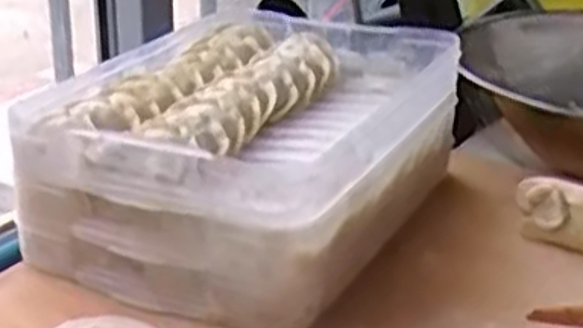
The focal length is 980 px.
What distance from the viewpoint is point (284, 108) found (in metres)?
0.63

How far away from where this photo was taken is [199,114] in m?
0.59

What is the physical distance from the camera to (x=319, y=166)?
19.29 inches

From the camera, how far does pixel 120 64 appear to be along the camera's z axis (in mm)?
638

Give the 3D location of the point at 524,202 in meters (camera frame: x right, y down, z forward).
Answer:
(0.144, 0.024, 0.612)

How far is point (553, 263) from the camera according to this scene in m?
0.59

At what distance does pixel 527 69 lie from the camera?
2.840ft

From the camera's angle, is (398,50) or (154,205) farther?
(398,50)

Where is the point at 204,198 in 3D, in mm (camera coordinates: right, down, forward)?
(-45, 18, 502)

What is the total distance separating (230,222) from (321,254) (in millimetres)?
51

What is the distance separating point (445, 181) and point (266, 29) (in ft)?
0.57

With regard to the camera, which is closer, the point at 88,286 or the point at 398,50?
the point at 88,286

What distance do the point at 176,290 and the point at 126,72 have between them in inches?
6.78

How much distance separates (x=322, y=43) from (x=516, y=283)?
229 mm

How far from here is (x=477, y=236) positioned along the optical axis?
623 millimetres

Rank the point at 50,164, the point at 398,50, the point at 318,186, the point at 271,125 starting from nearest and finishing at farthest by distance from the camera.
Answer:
1. the point at 318,186
2. the point at 50,164
3. the point at 271,125
4. the point at 398,50

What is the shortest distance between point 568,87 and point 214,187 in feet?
1.59

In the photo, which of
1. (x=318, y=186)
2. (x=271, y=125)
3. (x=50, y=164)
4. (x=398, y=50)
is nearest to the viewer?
(x=318, y=186)

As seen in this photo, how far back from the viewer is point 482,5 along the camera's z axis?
981 millimetres

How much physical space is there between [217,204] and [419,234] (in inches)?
6.87

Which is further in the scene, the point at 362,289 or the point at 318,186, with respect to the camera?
the point at 362,289

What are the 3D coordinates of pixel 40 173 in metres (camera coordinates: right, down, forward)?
(-0.143, 0.006, 0.550)

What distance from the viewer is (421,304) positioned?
1.794ft
